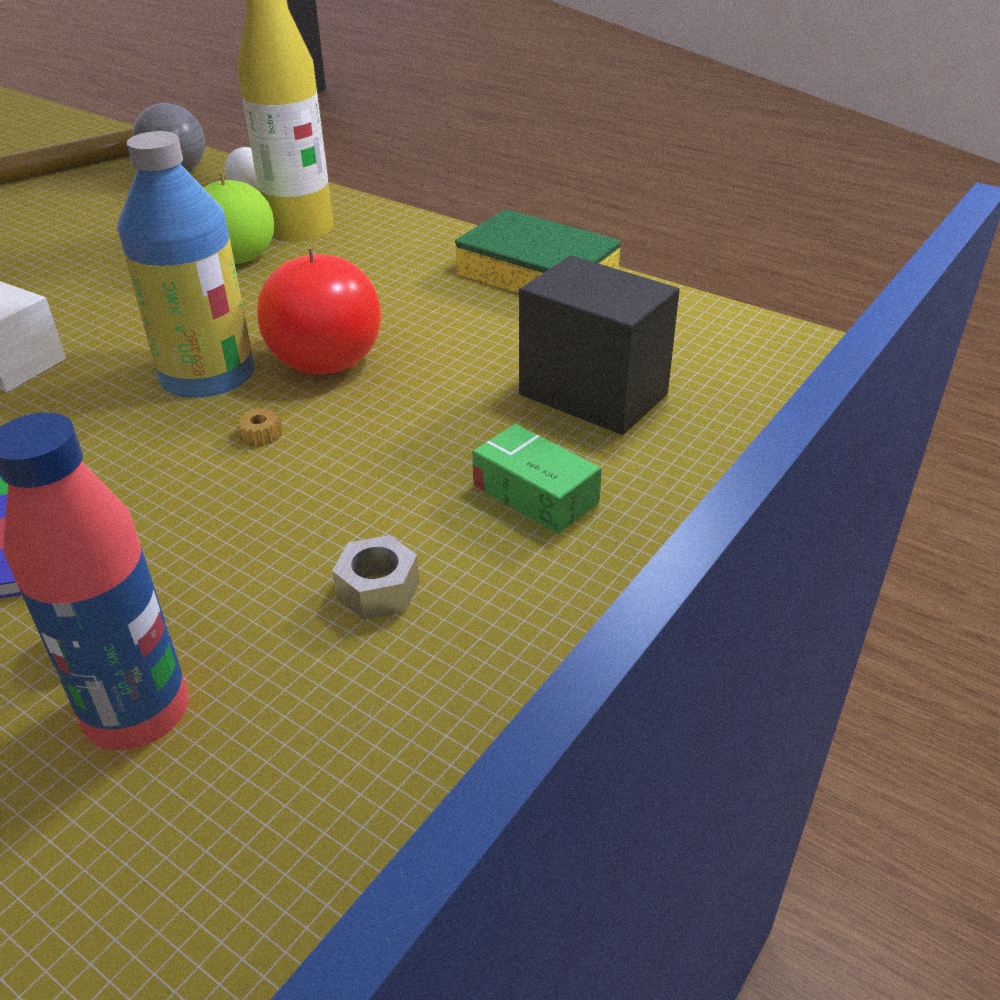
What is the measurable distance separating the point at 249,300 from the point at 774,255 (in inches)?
84.08

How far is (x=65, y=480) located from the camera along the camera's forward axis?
0.375m

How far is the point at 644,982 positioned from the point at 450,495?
0.305 metres

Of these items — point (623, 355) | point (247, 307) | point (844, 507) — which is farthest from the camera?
point (247, 307)

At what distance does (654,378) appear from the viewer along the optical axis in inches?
25.19

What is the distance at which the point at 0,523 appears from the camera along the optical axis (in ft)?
1.836

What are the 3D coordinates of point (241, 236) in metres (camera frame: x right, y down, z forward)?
(-0.205, -0.209, 0.792)

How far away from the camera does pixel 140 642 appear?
422 millimetres

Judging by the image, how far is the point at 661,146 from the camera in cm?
326.6

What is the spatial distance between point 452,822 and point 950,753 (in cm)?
133.6

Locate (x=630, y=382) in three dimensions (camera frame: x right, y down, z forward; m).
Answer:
(0.080, -0.072, 0.612)

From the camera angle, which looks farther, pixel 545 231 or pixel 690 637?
pixel 545 231

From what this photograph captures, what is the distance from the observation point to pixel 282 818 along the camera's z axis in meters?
0.423

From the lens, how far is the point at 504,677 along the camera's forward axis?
0.482 m

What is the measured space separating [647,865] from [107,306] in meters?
0.582

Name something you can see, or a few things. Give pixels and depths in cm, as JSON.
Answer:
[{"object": "box", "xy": [537, 477], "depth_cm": 55.8}, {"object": "gear", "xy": [259, 427], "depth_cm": 62.6}]

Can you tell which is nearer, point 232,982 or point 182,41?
point 232,982

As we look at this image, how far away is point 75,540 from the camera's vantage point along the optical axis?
1.250 feet
